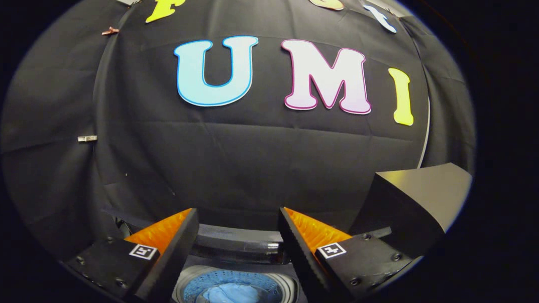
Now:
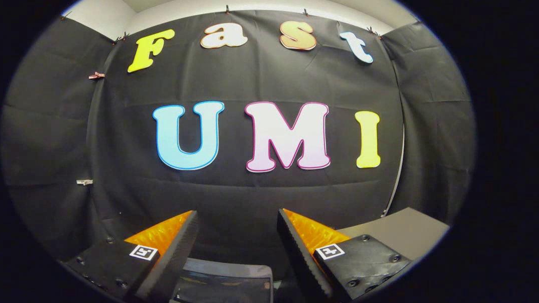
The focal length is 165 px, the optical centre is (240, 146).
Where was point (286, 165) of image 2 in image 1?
[328, 104]
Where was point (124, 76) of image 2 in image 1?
[142, 27]
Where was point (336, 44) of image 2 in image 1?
[362, 12]
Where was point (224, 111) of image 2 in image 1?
[258, 45]
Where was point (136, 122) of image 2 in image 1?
[153, 62]
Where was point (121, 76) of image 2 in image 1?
[138, 27]
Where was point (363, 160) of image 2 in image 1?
[399, 115]
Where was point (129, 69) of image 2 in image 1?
[148, 20]
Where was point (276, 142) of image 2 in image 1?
[317, 78]
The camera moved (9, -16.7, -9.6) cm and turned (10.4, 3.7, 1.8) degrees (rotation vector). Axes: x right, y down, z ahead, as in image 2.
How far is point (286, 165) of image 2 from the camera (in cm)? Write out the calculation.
Match in image 1: (328, 104)
Lens distortion: too large to triangulate
Estimated depth ≈ 65.8 cm
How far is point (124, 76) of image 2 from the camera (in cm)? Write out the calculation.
Match in image 1: (142, 27)
Lens distortion: too large to triangulate
Estimated depth ≈ 73.8 cm
